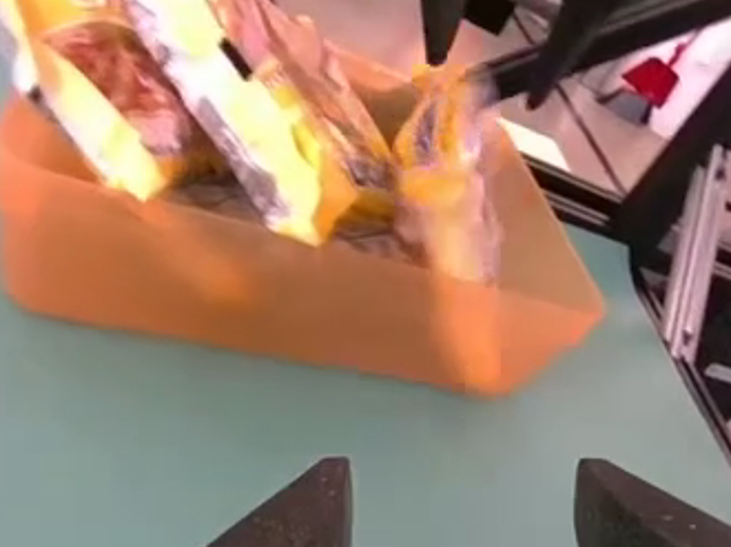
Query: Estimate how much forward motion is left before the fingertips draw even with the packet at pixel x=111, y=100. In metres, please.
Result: 0.141m along the approach axis.
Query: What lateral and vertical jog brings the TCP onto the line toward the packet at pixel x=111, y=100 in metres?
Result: Roughly 0.101m to the left and 0.057m up.
